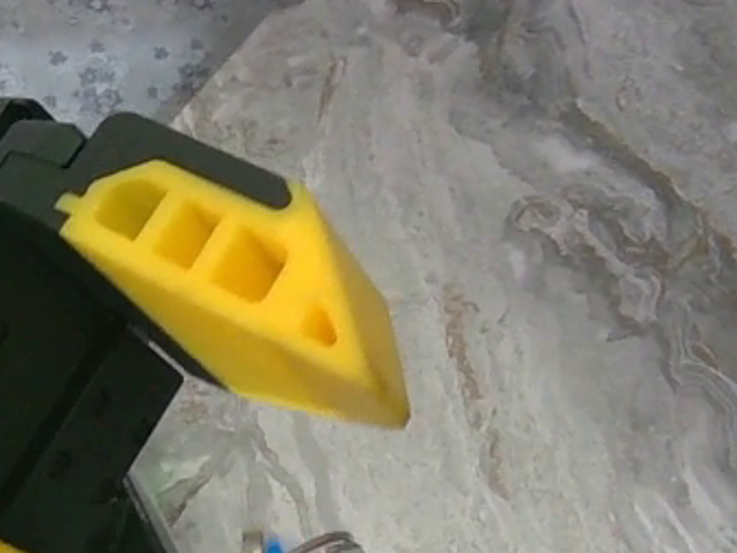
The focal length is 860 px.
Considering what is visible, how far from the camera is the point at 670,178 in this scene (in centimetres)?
45.0

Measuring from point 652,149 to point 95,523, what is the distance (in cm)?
36.4

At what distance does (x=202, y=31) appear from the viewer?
2.373 ft

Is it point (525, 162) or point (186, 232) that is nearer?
point (186, 232)

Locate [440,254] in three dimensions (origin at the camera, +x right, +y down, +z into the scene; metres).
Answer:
(0.039, -0.011, 0.495)

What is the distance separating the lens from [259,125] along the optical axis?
62.6 cm

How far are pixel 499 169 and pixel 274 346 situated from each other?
15.26 inches

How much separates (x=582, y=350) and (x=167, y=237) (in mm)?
322

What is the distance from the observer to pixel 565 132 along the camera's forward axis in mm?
493

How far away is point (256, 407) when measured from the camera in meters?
0.51

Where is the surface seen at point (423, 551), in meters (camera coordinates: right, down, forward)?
(0.027, 0.135, 0.416)

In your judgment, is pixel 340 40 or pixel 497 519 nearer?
pixel 497 519

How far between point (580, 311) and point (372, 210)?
0.497ft

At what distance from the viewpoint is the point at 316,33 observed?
63.9cm

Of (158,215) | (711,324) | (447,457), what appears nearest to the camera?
(158,215)

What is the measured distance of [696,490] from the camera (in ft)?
1.23

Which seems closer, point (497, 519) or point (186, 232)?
point (186, 232)

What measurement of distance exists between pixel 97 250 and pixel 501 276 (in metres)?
0.35

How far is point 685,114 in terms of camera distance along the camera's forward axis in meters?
0.46

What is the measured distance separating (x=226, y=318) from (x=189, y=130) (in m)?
0.56

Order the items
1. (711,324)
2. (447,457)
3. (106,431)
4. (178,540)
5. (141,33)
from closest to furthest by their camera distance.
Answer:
1. (106,431)
2. (711,324)
3. (447,457)
4. (178,540)
5. (141,33)

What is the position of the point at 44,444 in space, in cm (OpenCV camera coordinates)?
(-6.7, 3.5, 16.8)

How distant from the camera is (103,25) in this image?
26.45 inches
